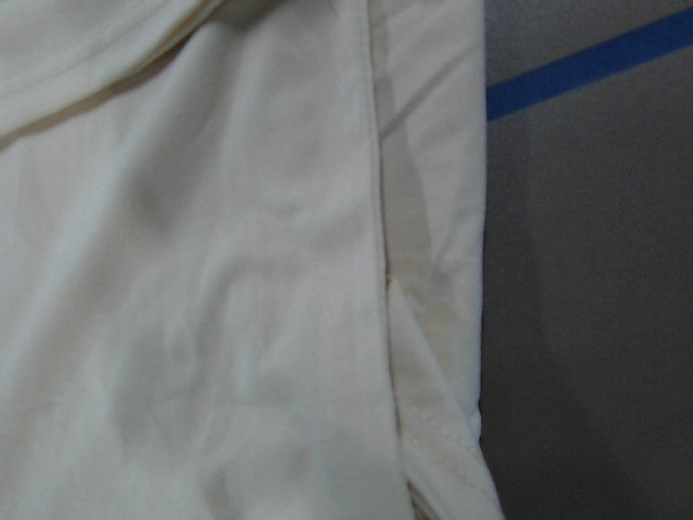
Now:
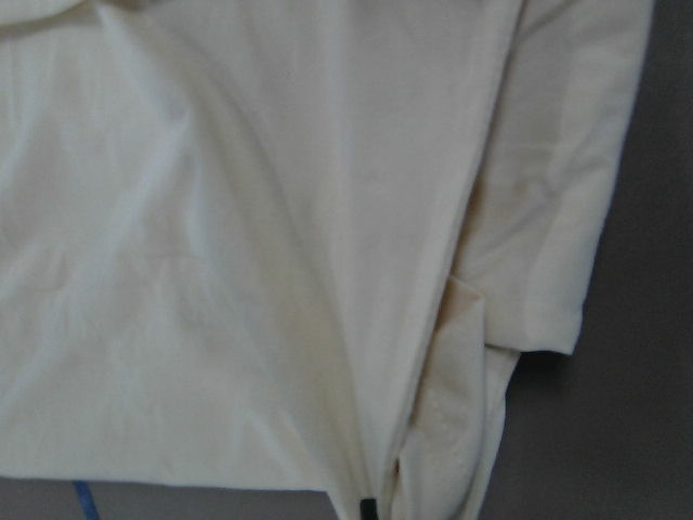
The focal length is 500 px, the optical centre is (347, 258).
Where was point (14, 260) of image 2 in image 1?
out of view
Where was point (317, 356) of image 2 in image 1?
out of view
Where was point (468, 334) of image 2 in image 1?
out of view
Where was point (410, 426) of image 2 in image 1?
out of view
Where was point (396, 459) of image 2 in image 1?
out of view
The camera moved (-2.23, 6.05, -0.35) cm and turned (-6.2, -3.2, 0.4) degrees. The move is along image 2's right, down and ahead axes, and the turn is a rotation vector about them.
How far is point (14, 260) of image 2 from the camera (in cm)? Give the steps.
Same point in image 1: out of view, so can't triangulate
Estimated depth ≈ 24.5 cm
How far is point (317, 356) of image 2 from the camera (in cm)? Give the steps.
Same point in image 1: out of view, so can't triangulate
Estimated depth ≈ 19.1 cm
